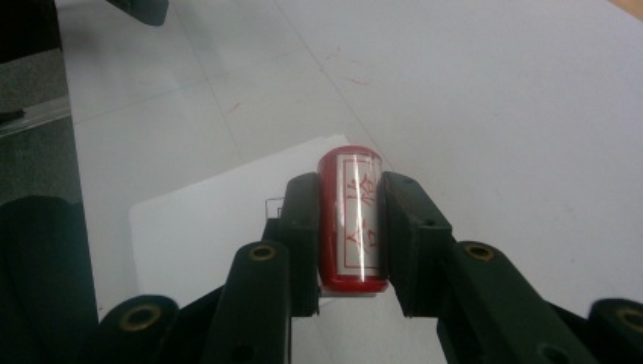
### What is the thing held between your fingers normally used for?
Stamping marks on paper

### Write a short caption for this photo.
A robot gripper holds a small red stamp over a white table.

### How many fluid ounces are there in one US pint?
16 US fluid ounces

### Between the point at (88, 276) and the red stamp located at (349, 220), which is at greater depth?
point at (88, 276)

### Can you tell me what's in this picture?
My dark gripper fingers are holding a shiny red cylinder with a white label bearing red characters, above a white sheet on a pale tabletop.

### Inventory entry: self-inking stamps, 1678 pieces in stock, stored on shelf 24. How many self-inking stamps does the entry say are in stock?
The entry says 1678 pieces are in stock.

